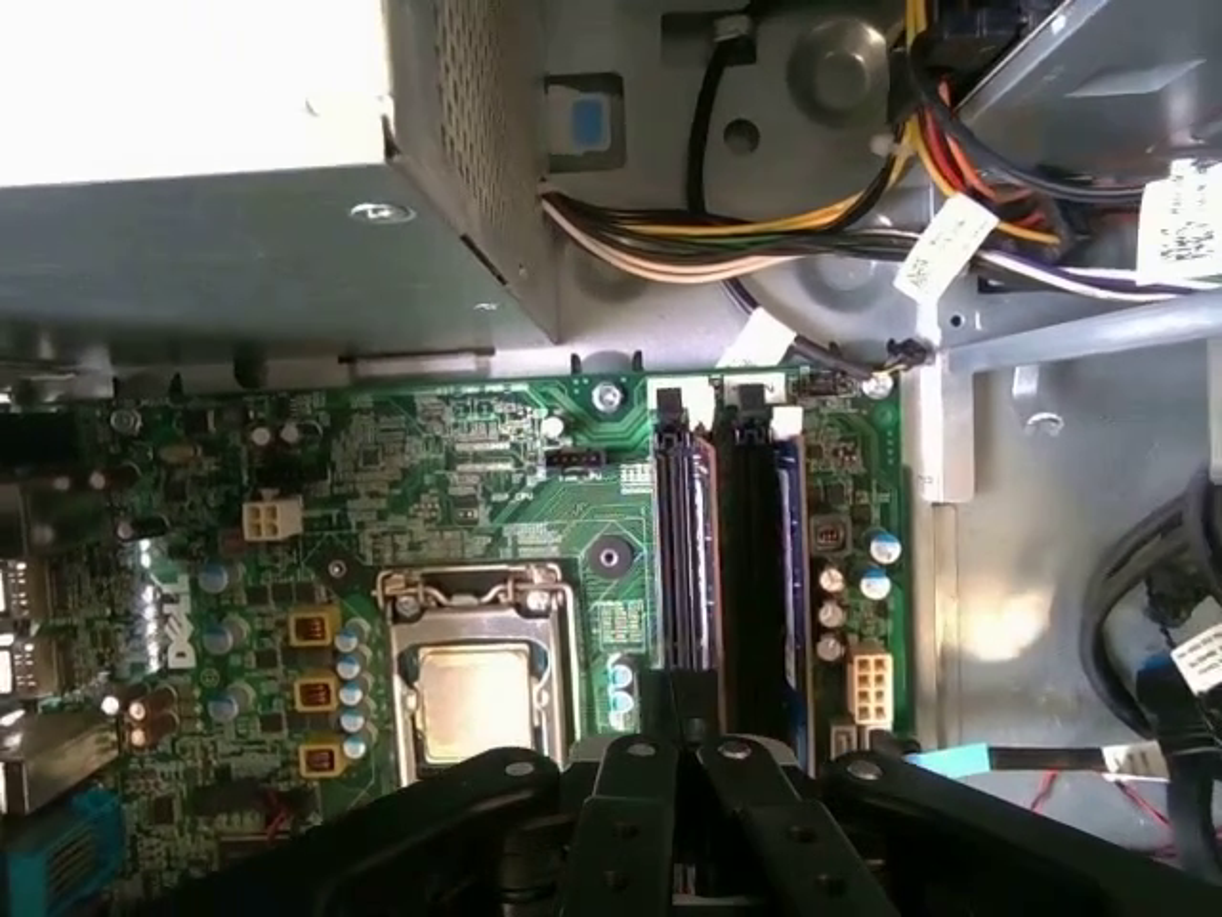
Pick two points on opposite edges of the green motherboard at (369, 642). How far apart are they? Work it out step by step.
Real size ≈ 23.5 cm
Endpoints: (67, 658), (906, 615)
Size in the image = sqrt((906 - 67)^2 + (658 - 615)^2) = 840 px
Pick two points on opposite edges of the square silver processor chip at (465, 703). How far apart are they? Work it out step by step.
Real size ≈ 3.1 cm
Endpoints: (418, 706), (532, 700)
Size in the image = sqrt((532 - 418)^2 + (706 - 700)^2) = 114 px
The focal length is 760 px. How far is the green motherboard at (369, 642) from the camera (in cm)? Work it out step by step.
Depth = focal length * real size / size in the image = 760 * 23.5 / 840 = 21.3 cm
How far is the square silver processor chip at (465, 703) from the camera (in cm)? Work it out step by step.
Depth = focal length * real size / size in the image = 760 * 3.1 / 114 = 20.7 cm
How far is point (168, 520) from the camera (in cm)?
20.7
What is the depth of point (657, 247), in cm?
19.6
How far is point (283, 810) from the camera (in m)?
0.211
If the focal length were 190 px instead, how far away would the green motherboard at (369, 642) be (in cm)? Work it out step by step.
Depth = focal length * real size / size in the image = 190 * 23.5 / 840 = 5.3 cm
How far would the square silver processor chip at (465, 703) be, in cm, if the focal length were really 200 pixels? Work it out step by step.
Depth = focal length * real size / size in the image = 200 * 3.1 / 114 = 5.4 cm
